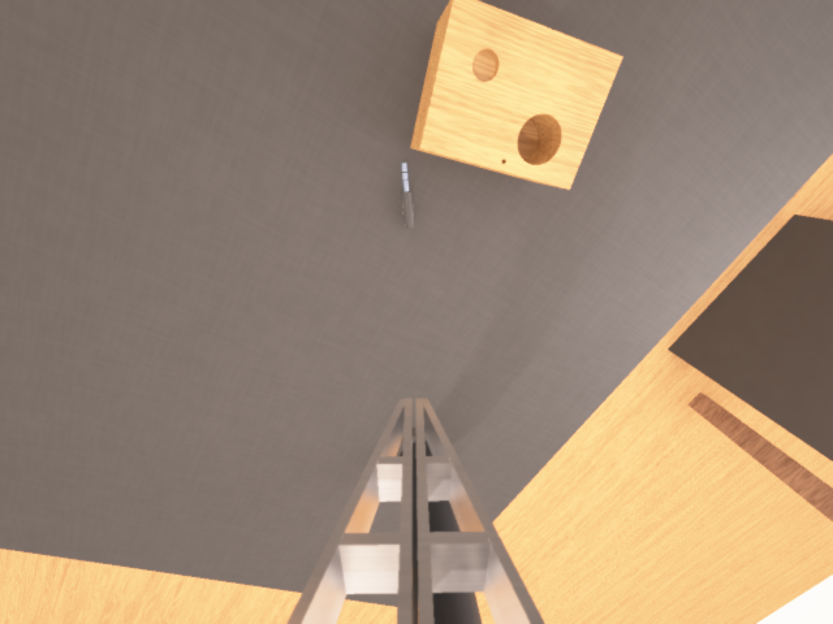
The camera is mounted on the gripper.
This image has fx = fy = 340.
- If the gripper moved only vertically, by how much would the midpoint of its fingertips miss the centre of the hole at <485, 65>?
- approx. 0.15 metres
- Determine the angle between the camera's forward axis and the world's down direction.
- approx. 27°
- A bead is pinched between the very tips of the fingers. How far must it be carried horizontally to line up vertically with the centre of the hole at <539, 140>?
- approx. 0.16 metres
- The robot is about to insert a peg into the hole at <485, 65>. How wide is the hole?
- approx. 0.02 metres
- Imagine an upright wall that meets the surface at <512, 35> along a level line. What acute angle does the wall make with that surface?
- approx. 90°
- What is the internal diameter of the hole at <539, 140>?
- approx. 0.04 metres
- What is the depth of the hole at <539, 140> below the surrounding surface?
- approx. 0.05 metres
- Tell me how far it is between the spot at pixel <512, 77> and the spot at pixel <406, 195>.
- approx. 0.14 metres
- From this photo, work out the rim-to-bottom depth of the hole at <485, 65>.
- approx. 0.01 metres
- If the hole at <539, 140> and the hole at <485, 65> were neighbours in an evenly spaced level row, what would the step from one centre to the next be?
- approx. 0.08 metres
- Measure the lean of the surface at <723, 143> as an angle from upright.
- approx. 90°
